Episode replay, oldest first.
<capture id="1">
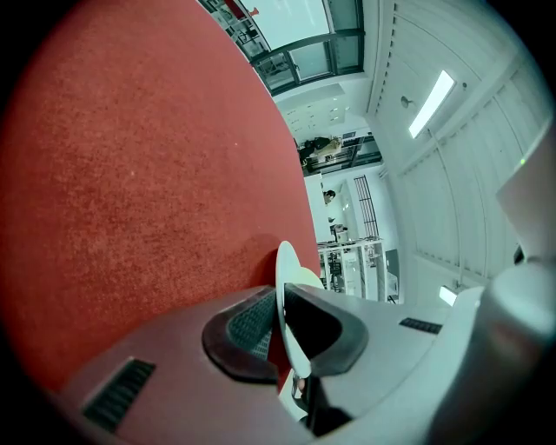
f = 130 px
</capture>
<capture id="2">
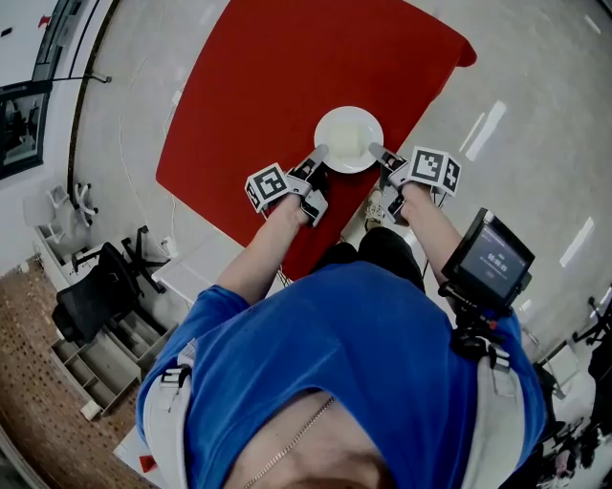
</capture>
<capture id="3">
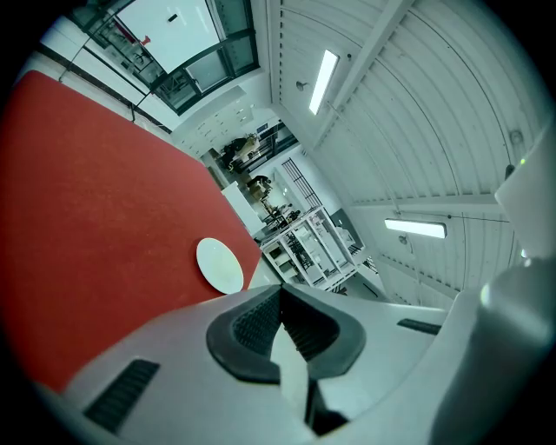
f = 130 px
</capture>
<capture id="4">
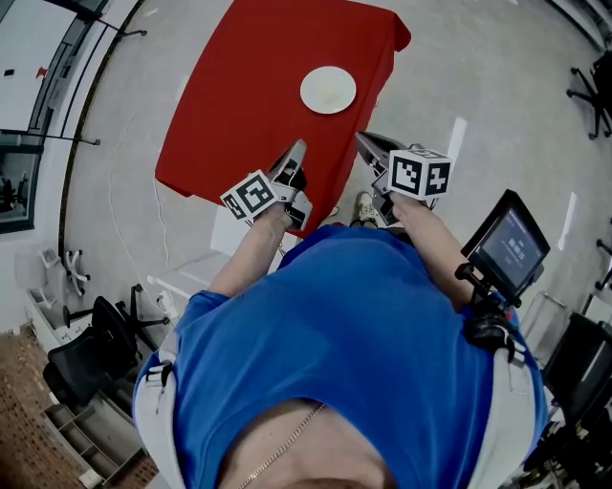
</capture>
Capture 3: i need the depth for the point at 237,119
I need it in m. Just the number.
1.99
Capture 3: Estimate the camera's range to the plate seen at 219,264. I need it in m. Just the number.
0.24
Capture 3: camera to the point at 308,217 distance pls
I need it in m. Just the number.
2.19
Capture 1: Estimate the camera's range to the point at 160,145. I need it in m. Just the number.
0.05
